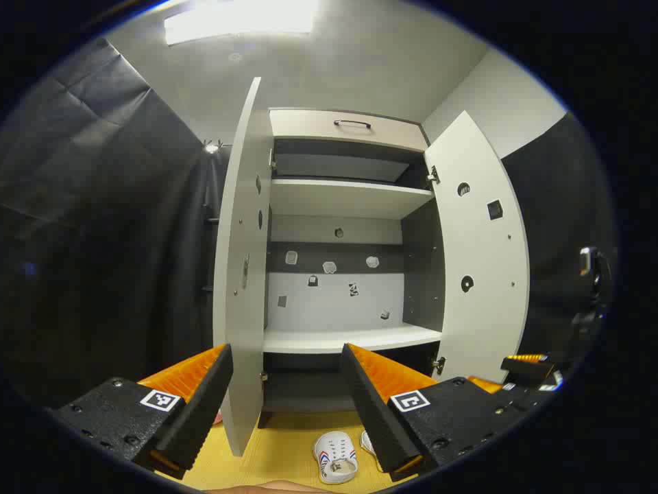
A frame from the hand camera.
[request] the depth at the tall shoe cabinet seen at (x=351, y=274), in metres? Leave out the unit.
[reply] 0.736
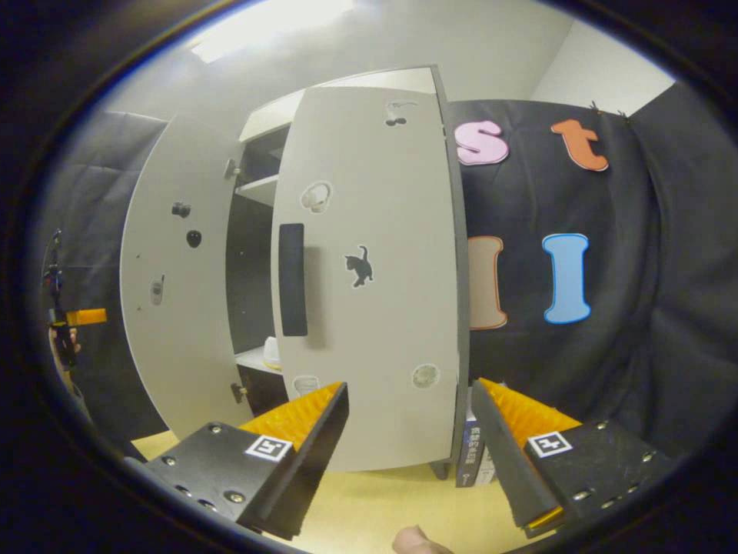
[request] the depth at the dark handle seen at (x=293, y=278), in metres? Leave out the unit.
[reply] 0.320
